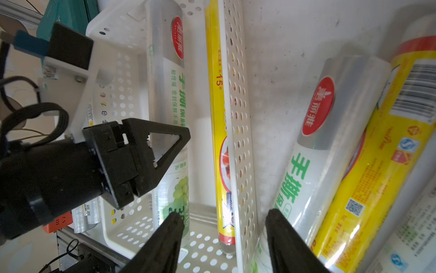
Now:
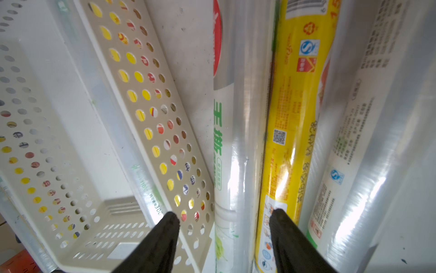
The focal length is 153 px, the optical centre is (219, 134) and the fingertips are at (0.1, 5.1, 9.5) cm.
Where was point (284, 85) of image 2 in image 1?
[373, 166]
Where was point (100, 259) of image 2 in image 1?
[136, 244]
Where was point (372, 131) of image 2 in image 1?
out of view
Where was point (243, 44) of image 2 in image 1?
[347, 123]
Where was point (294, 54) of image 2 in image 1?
[392, 145]
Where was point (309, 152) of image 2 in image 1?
[378, 229]
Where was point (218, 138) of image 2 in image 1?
[294, 187]
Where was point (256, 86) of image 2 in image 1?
[345, 158]
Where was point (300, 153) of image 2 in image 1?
[371, 228]
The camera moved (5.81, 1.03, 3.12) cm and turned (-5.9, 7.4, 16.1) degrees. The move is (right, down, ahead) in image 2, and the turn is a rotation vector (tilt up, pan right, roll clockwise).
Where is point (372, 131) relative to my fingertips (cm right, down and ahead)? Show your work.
In image 1: out of view, so can't triangulate
Estimated depth: about 10.5 cm
Right of the camera = (x - centre x) * depth / focal length = (372 - 219) * 10.5 / 153 = 10.5 cm
Down from the camera = (y - centre y) * depth / focal length = (131 - 134) * 10.5 / 153 = -0.2 cm
Offset = (right, down, depth) - fingertips = (10.5, -0.2, 10.5) - (0.1, 5.1, 9.5) = (10.4, -5.3, 1.0) cm
Between the fingers? no
